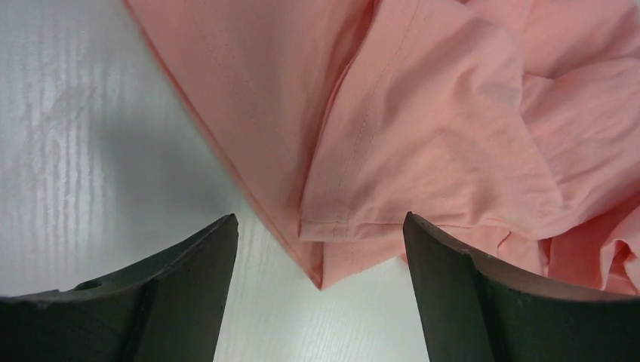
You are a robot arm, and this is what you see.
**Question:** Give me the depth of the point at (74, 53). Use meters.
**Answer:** Roughly 0.111 meters

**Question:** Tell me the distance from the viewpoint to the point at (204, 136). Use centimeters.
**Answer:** Roughly 13.7 centimeters

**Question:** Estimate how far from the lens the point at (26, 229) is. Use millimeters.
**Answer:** Roughly 119 millimeters

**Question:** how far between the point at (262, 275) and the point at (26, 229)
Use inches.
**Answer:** Roughly 3.9 inches

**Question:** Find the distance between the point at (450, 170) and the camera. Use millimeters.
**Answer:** Roughly 182 millimeters

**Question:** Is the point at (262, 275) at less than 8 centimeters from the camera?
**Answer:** No

